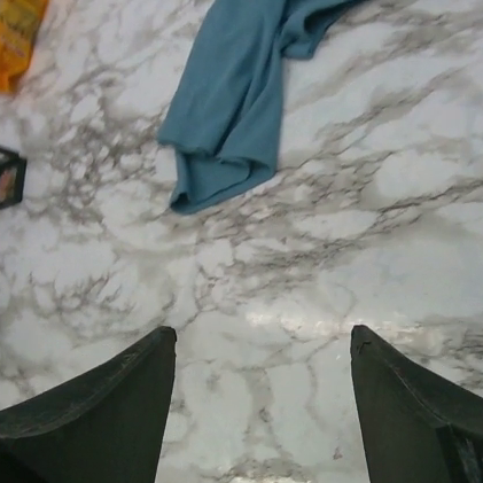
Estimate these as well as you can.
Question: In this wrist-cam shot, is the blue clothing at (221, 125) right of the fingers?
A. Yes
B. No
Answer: B. No

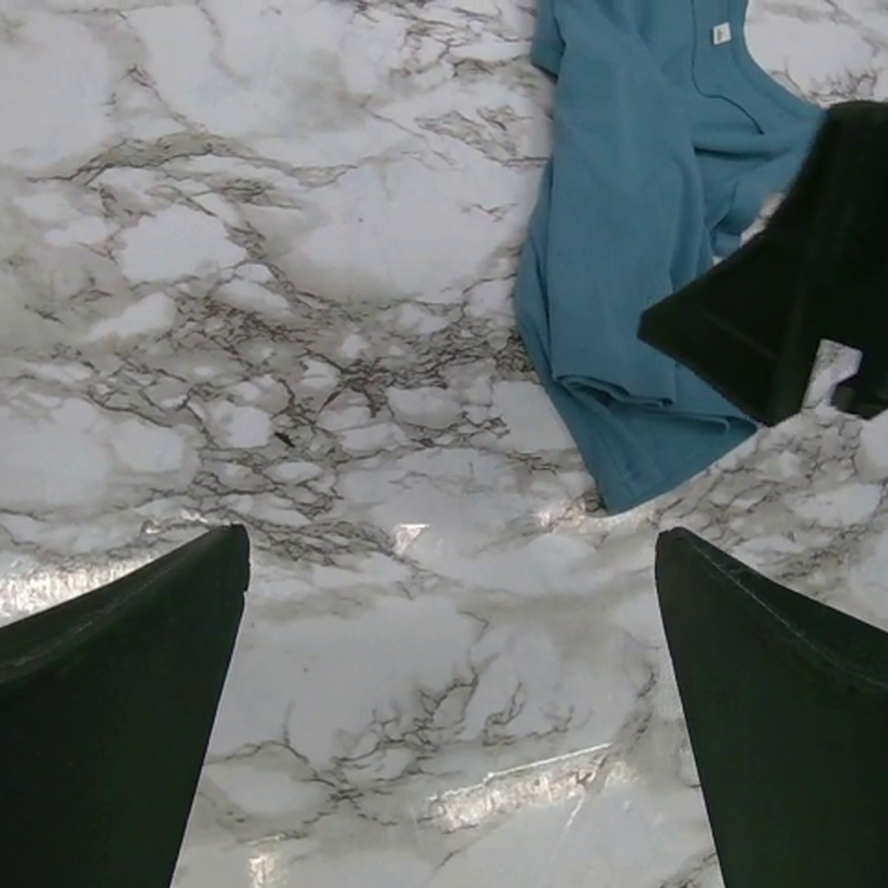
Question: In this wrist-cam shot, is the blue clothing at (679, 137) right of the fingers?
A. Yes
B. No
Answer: A. Yes

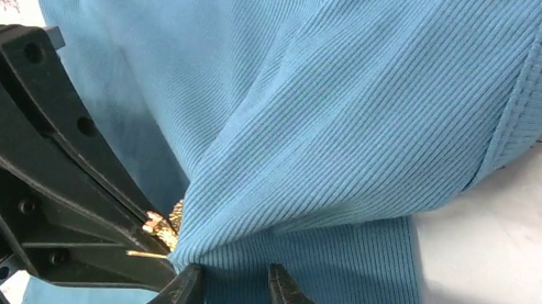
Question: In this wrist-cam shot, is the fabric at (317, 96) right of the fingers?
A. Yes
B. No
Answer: A. Yes

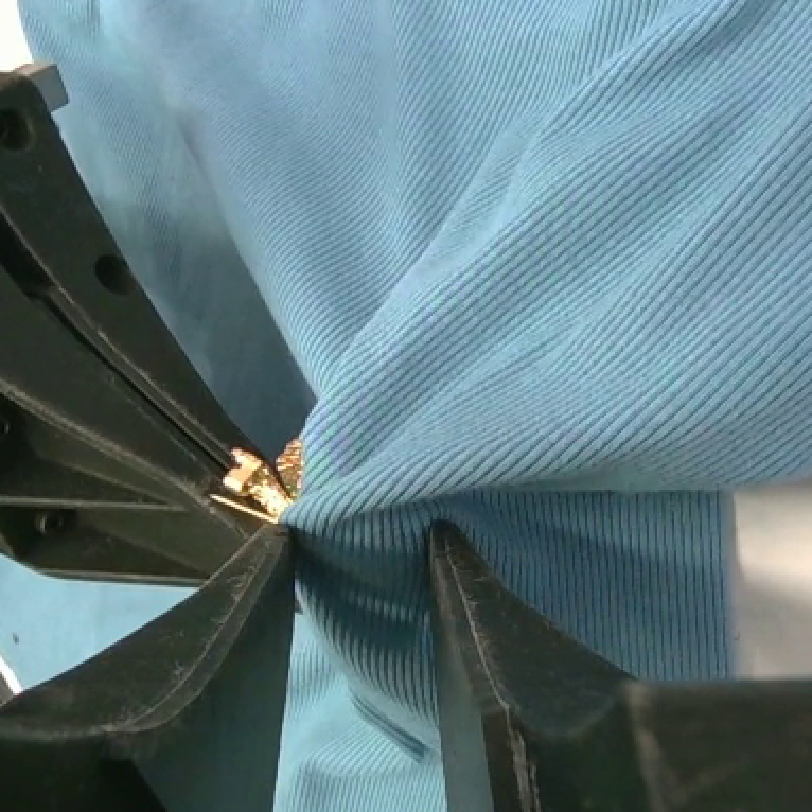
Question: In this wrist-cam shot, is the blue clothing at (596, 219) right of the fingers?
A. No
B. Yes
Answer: B. Yes

